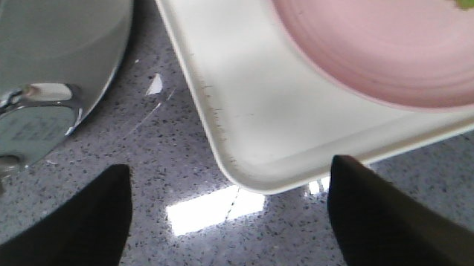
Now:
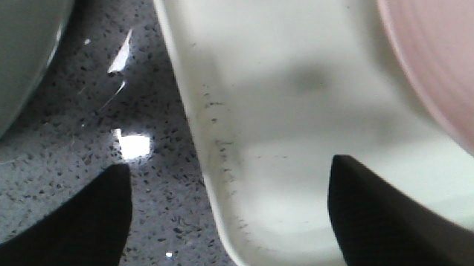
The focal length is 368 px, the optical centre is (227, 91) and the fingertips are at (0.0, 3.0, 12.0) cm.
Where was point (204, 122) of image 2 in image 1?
[202, 98]
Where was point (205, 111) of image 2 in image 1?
[202, 90]
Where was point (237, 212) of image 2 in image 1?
[228, 152]
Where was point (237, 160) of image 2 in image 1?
[224, 119]
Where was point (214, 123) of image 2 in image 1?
[208, 98]
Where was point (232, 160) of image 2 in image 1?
[221, 119]
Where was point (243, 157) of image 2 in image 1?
[228, 117]
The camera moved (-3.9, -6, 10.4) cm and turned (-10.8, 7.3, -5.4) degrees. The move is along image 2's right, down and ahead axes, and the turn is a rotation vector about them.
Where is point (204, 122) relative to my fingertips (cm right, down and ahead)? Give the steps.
In image 1: (202, 98)
Lens distortion: small
With the camera's turn undone = (202, 98) rotated by (10.8, -7.3, 5.4) degrees = (156, 23)
Disparity in y = 23 − 122 = -99 px
Pixels from centre = 23 − 91 = -68 px
Depth = (focal length × move down − pixels from centre × move ahead) / disparity = (368 × (-6) − (-68) × 10.4) / (-99) = (-2208 − (-707.2)) / (-99) = -1500.8 / (-99) = 15.2 cm
Right of the camera = (x − centre x) × depth / focal length = (204 − 227) × 15.2 / 368 = -0.9 cm
Down from the camera = (y − centre y) × depth / focal length = (122 − 91) × 15.2 / 368 = 1.3 cm
Offset = (right, down, depth) − fingertips = (-0.9, 1.3, 15.2) − (0.0, 3.0, 12.0) = (-0.9, -1.7, 3.2) cm
Between the fingers? no
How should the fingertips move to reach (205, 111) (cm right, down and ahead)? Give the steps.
In image 1: (202, 90)
Lens distortion: small
With the camera's turn undone = (202, 90) rotated by (10.8, -7.3, 5.4) degrees = (157, 14)
Disparity in y = 14 − 111 = -97 px
Pixels from centre = 14 − 91 = -77 px
Depth = (focal length × move down − pixels from centre × move ahead) / disparity = (368 × (-6) − (-77) × 10.4) / (-97) = (-2208 − (-800.8)) / (-97) = -1407.2 / (-97) = 14.5 cm
Right of the camera = (x − centre x) × depth / focal length = (205 − 227) × 14.5 / 368 = -0.9 cm
Down from the camera = (y − centre y) × depth / focal length = (111 − 91) × 14.5 / 368 = 0.8 cm
Offset = (right, down, depth) − fingertips = (-0.9, 0.8, 14.5) − (0.0, 3.0, 12.0) = (-0.9, -2.2, 2.5) cm
Between the fingers? no
